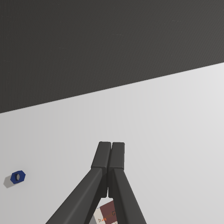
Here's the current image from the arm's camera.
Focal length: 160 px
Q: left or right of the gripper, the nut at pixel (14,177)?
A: left
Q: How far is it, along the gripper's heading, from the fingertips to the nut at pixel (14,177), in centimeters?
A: 7.5 cm
